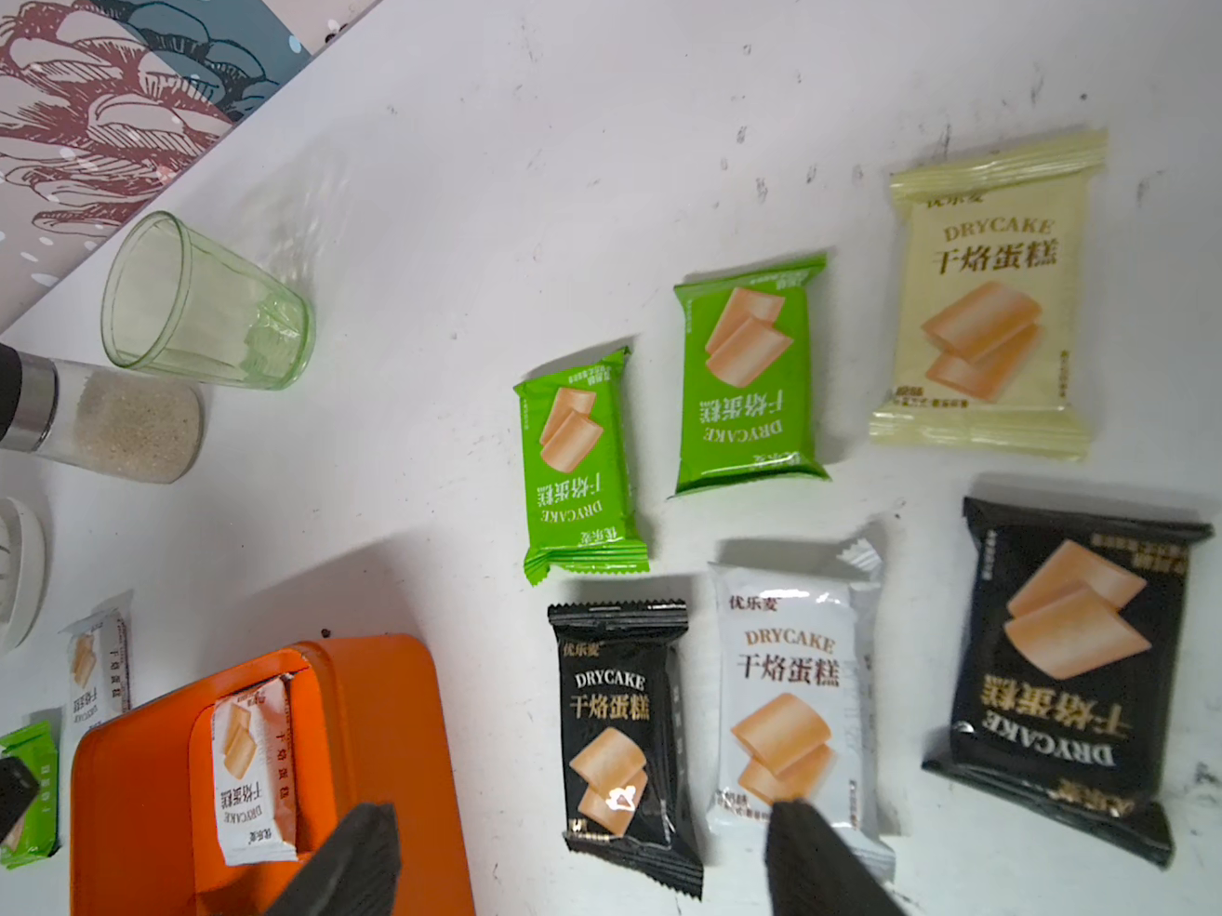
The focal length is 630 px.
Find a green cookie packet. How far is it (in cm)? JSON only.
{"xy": [576, 469], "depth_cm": 24.4}
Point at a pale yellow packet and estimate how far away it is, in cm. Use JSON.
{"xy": [997, 213], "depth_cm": 18.6}
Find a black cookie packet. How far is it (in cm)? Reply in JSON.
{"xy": [1066, 678], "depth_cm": 16.2}
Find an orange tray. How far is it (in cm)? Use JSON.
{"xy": [154, 880], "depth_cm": 31.8}
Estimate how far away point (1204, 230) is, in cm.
17.3
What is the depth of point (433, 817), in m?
0.253
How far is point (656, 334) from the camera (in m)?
0.251
